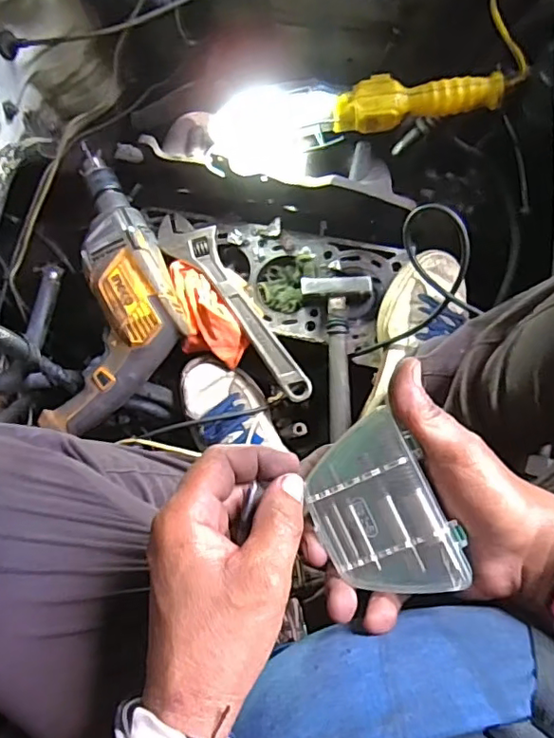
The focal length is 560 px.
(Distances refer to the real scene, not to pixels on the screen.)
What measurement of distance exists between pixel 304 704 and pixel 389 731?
45mm

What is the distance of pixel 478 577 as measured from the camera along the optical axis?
30.3 centimetres

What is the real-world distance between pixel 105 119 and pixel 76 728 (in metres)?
0.785

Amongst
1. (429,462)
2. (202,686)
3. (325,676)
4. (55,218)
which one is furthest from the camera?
(55,218)

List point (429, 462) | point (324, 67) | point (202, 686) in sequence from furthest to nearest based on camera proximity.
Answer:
1. point (324, 67)
2. point (429, 462)
3. point (202, 686)

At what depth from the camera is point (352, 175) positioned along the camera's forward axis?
65.8 centimetres

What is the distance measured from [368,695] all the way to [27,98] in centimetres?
76.6

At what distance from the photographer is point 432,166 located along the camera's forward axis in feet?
2.524

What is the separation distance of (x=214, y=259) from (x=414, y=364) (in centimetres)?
44.8

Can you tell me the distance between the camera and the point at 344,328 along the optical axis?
653 mm

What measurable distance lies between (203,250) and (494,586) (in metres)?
0.524

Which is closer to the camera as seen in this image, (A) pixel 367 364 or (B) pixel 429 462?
(B) pixel 429 462

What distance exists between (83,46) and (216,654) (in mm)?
756

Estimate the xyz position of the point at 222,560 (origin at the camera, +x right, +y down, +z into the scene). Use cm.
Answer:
(-2.5, 8.9, 26.1)

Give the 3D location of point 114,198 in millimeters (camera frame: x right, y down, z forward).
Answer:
(-204, -213, 701)

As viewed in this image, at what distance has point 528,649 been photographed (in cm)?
27.0

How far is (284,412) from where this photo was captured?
726 millimetres

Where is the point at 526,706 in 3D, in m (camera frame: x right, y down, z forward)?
(0.111, 0.150, 0.248)

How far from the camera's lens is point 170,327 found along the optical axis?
2.086 ft

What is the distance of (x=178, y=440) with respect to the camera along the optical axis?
0.788 metres

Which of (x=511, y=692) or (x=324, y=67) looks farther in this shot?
(x=324, y=67)

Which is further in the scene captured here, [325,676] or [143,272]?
[143,272]

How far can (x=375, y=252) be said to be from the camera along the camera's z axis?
0.686m
